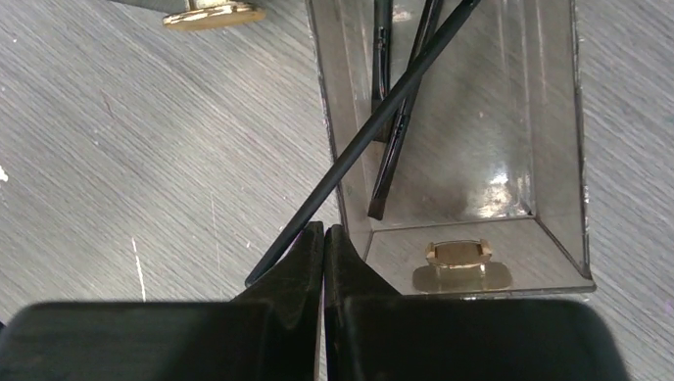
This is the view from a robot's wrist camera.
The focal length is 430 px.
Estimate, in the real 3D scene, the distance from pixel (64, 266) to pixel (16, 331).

Around 27.6cm

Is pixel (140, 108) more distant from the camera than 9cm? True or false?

True

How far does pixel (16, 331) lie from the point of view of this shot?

Around 3.3cm

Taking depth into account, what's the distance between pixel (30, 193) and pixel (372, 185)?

Around 21.2cm

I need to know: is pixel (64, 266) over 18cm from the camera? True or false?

True

